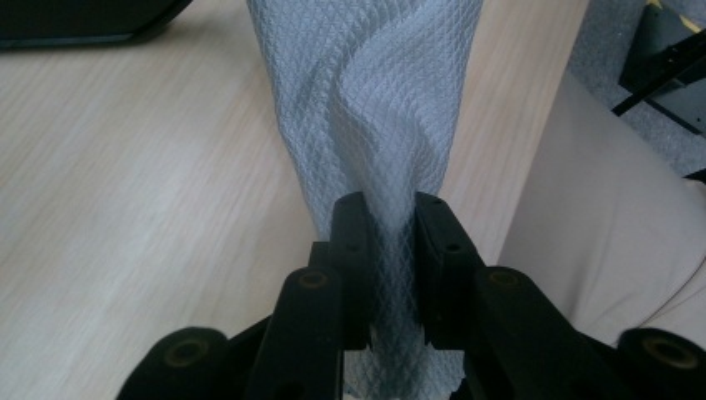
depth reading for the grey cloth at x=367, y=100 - 87 mm
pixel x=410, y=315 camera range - 83 mm
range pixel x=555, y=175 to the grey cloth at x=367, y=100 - 164 mm
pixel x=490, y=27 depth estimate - 145 mm
